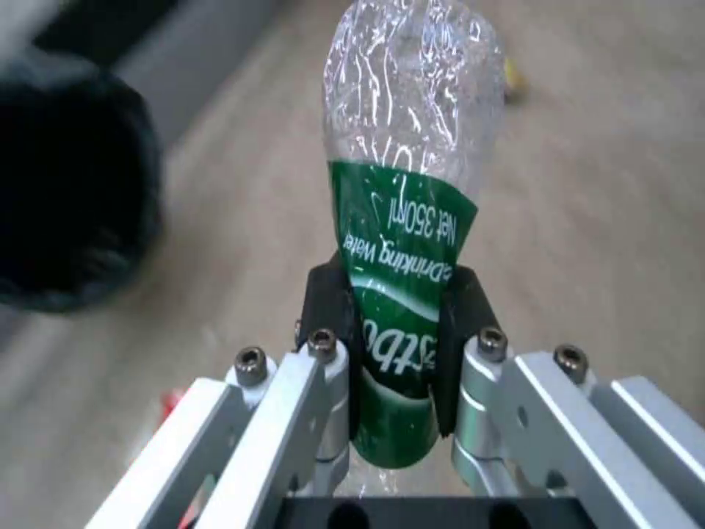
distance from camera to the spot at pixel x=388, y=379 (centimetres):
10.2
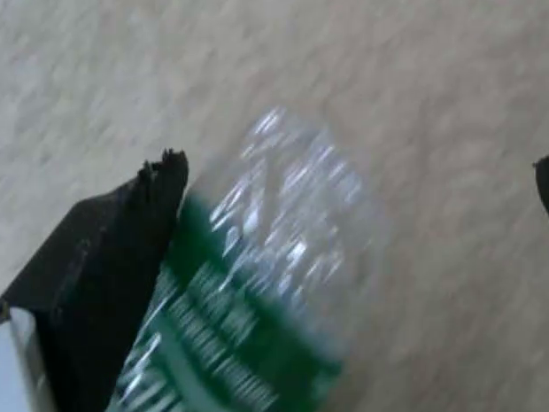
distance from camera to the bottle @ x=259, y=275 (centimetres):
10.9
